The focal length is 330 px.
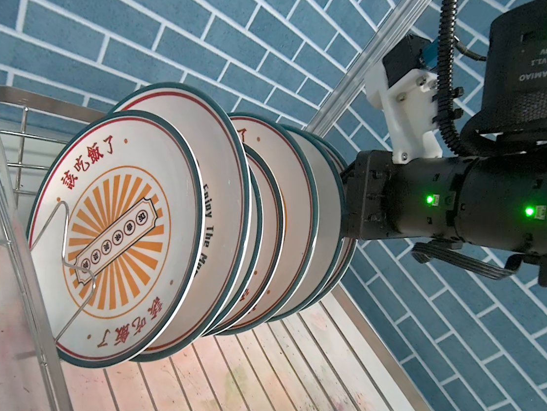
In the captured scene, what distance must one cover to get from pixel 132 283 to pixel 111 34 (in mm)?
340

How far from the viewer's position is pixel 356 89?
0.752 metres

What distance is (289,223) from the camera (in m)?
0.295

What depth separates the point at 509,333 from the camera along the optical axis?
0.575 meters

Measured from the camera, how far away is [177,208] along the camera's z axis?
0.748ft

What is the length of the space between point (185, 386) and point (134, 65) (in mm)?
403

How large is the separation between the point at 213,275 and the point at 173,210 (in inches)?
2.07

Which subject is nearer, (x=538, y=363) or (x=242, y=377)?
(x=242, y=377)

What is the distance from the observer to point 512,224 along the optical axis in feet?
0.621

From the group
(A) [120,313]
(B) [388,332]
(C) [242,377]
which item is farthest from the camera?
(B) [388,332]

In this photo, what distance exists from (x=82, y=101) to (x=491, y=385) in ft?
2.558

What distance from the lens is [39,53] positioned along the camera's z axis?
395 mm

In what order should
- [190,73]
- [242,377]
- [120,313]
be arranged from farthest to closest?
[190,73] > [242,377] > [120,313]

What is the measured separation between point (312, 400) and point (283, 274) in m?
0.196

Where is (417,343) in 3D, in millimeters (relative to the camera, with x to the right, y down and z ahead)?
(277, 255, 653)

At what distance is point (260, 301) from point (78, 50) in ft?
1.227

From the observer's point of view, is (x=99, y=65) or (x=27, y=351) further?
(x=99, y=65)

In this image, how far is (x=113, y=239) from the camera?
244 millimetres

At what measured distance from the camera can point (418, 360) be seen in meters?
0.647

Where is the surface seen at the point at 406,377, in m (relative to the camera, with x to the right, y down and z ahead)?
(0.139, 0.171, 0.348)

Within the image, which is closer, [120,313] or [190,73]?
[120,313]

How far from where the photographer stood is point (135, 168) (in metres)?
0.255

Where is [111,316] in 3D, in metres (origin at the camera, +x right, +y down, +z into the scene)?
(-0.120, 0.077, 0.224)
